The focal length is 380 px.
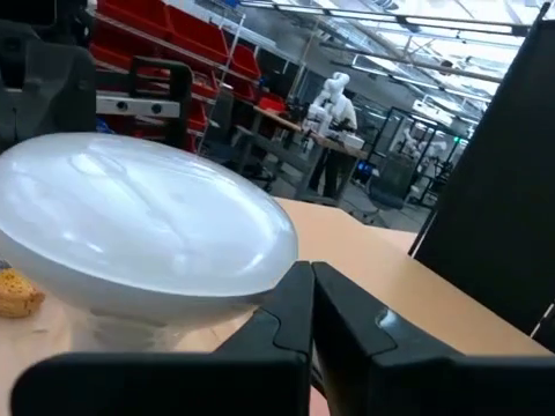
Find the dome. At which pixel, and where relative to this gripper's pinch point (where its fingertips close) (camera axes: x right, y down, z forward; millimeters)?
(138, 225), offset (-47, -14, -10)

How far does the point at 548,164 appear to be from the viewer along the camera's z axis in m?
1.07

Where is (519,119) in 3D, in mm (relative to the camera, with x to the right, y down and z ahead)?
(749, -274, 1157)

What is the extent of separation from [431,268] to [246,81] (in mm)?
2978

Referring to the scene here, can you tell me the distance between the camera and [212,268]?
9.9cm

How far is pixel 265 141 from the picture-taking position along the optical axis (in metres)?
3.91

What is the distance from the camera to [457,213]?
1.28 metres

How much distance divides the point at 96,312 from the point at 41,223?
0.03 metres

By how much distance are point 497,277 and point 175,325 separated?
4.189ft

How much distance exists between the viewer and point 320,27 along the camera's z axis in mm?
5399

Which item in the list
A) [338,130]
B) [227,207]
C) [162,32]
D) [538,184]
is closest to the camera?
[227,207]

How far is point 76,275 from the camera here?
8.4cm

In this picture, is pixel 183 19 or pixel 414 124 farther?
pixel 414 124

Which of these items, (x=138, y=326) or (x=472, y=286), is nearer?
(x=138, y=326)

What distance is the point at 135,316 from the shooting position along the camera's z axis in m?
0.09

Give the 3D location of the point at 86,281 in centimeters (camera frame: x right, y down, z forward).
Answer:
(-4.4, 1.7, 8.4)

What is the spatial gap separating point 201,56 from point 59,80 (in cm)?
342.6

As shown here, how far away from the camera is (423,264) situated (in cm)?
135.6
